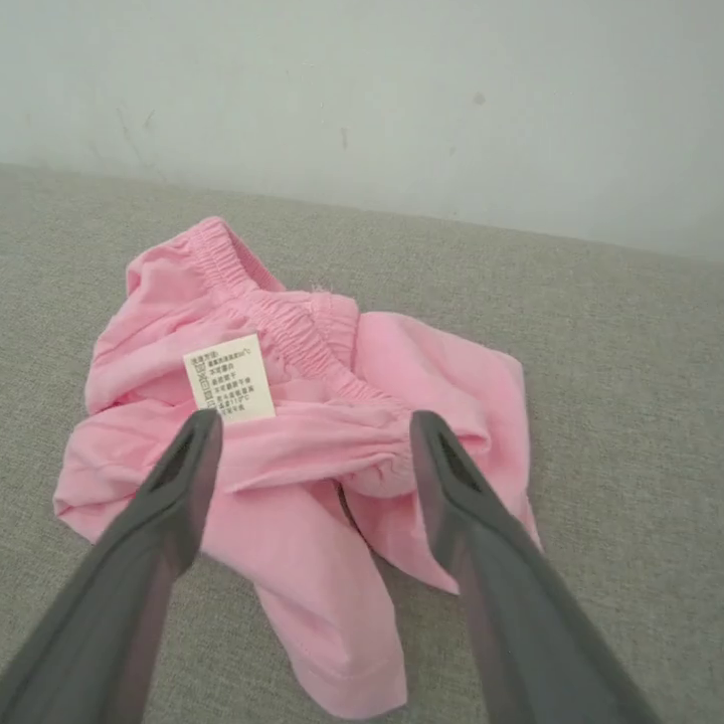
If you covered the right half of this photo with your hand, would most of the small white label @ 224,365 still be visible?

yes

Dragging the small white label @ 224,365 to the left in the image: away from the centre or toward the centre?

away from the centre

